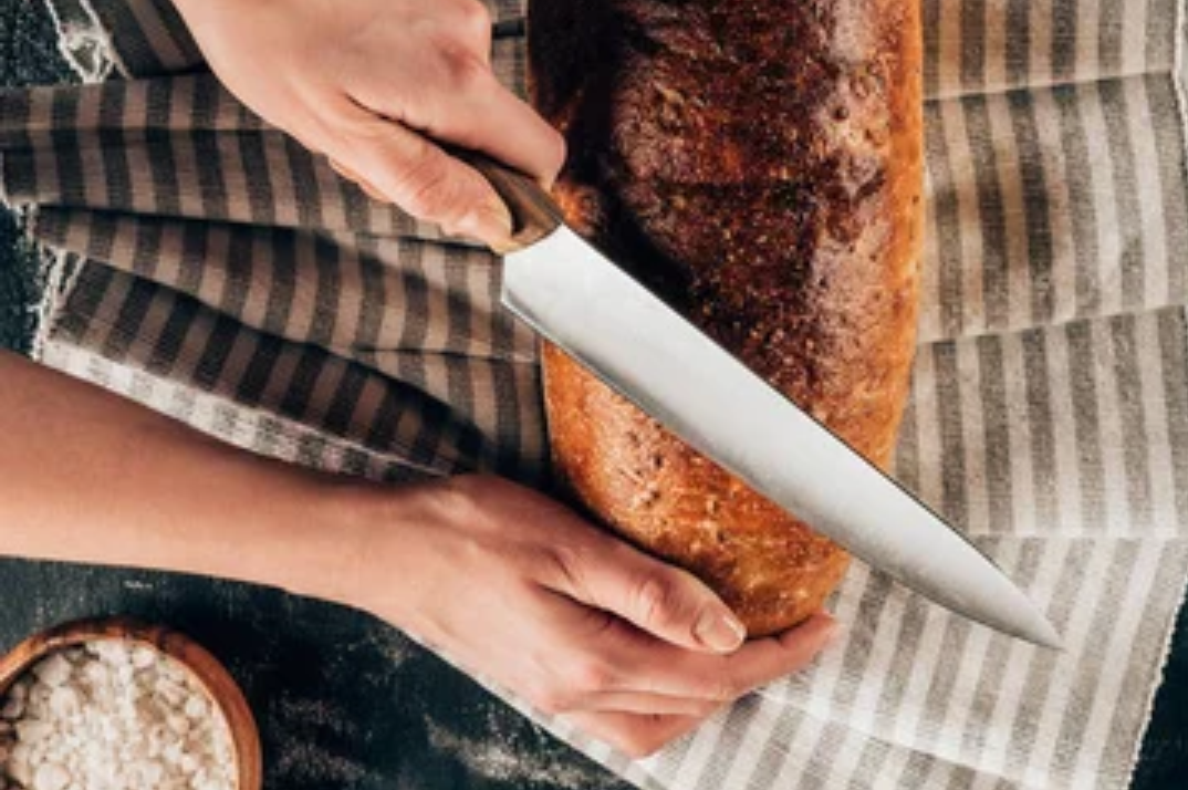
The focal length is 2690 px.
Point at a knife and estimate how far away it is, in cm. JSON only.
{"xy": [735, 413], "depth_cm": 80.1}
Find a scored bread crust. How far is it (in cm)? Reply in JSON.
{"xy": [738, 14], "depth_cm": 83.5}
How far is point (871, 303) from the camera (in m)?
0.85
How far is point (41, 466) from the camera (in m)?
0.86
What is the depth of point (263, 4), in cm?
78.9
